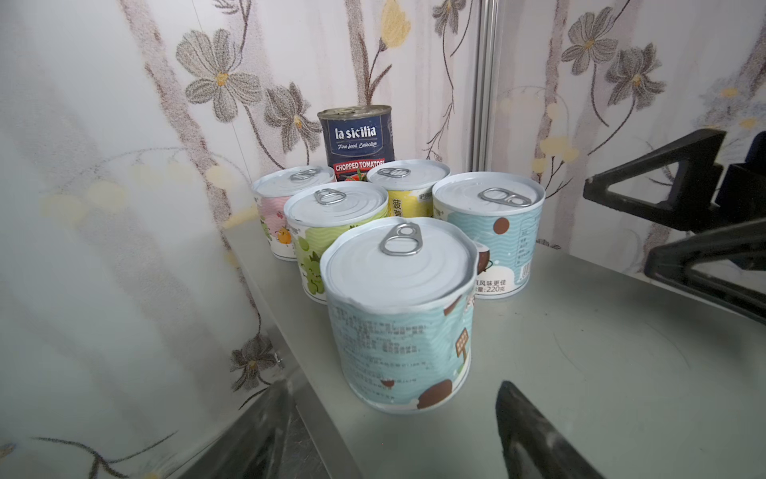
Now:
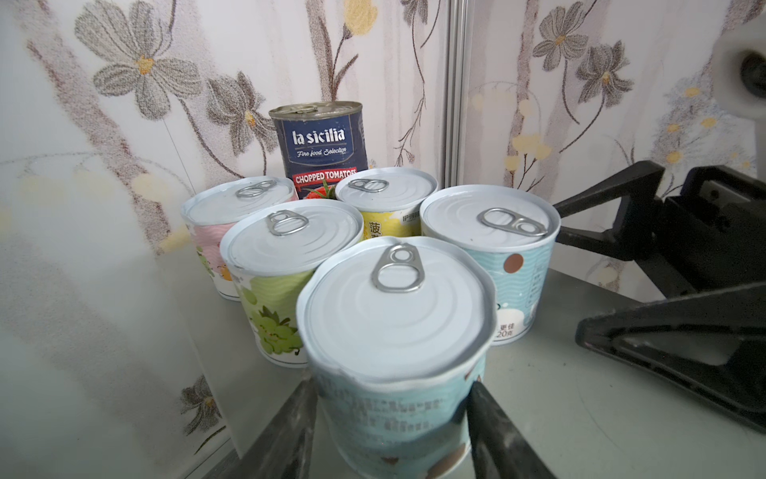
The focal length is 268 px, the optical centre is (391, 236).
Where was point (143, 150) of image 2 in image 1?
[216, 146]
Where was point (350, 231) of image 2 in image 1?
[377, 203]
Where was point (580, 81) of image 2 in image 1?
[609, 84]
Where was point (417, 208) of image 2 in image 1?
[430, 189]
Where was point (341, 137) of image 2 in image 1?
[373, 133]
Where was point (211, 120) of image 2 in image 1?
[267, 123]
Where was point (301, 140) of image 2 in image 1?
[341, 136]
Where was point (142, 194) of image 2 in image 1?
[213, 182]
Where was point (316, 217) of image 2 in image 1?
[352, 193]
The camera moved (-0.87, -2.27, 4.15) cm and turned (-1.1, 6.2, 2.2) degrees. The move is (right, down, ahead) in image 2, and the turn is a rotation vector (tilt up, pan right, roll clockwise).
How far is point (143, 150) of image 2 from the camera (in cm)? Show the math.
Same point in image 1: (216, 146)
Lens distortion: small
Corrected for the turn = (216, 146) rotated by (1.1, -6.2, -2.2) degrees = (166, 140)
Shift in x = 166 - 143 = 23 px
Pixels from centre = 166 - 391 = -225 px
Depth = (focal length * move right - pixels from centre * move ahead) / shift = (268 * (-0.87) - (-225) * 4.15) / 23 = (-233.16 - (-933.75)) / 23 = 700.59 / 23 = 30.5 cm
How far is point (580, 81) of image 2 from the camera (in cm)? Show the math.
Same point in image 1: (609, 84)
Lens distortion: small, but non-square pixels can throw off triangulation
Estimated depth ~ 52.8 cm
